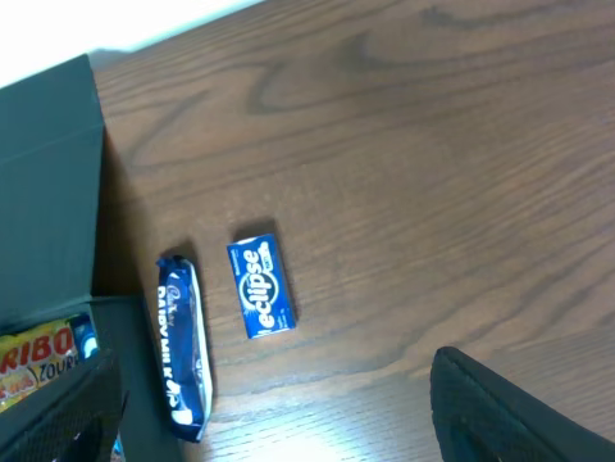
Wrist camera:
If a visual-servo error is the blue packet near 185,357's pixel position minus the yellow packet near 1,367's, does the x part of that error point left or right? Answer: Right.
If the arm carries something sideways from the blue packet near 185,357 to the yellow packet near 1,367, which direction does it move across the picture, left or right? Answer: Left.
